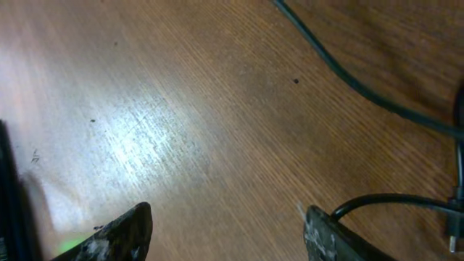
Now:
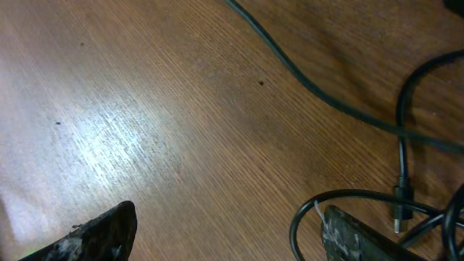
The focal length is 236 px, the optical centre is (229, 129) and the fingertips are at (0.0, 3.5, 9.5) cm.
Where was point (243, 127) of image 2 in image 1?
[275, 127]
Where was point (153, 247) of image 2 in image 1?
[180, 248]
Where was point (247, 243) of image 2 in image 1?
[277, 252]
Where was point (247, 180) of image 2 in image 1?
[279, 184]
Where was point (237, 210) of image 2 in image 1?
[267, 216]
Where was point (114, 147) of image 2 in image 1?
[144, 145]
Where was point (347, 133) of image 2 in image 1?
[395, 136]
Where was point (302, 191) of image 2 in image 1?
[340, 199]
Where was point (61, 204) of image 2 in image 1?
[94, 198]
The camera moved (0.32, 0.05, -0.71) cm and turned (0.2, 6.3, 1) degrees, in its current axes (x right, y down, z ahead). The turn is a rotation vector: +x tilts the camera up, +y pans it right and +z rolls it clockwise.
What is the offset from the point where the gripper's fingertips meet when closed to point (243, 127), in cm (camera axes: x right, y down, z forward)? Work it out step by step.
Same point in image 1: (275, 127)
Lens distortion: small
With the camera's turn undone = (275, 127) rotated by (-0.2, -6.3, -1) degrees = (248, 127)
Parallax in x = 248 - 243 = 5 px, too small to triangulate
Estimated depth ≈ 15.8 cm
Right of the camera = (x - centre x) * depth / focal length = (243 - 229) * 15.8 / 236 = 0.9 cm
Down from the camera = (y - centre y) * depth / focal length = (127 - 129) * 15.8 / 236 = -0.1 cm
From the fingertips = (right, down, depth) - fingertips = (0.9, -0.1, 15.8) - (0.0, 3.5, 9.5) = (0.9, -3.6, 6.3) cm
Between the fingers? no
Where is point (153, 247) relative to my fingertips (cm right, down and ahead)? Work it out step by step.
Same point in image 1: (180, 248)
Lens distortion: small
With the camera's turn undone = (180, 248) rotated by (-0.2, -6.3, -1) degrees = (154, 254)
Parallax in y = 254 - 247 = 7 px, too small to triangulate
Estimated depth ≈ 16.5 cm
Right of the camera = (x - centre x) * depth / focal length = (153 - 229) * 16.5 / 236 = -5.3 cm
Down from the camera = (y - centre y) * depth / focal length = (247 - 129) * 16.5 / 236 = 8.2 cm
From the fingertips = (right, down, depth) - fingertips = (-5.3, 8.2, 16.5) - (0.0, 3.5, 9.5) = (-5.3, 4.7, 7.0) cm
Between the fingers? no
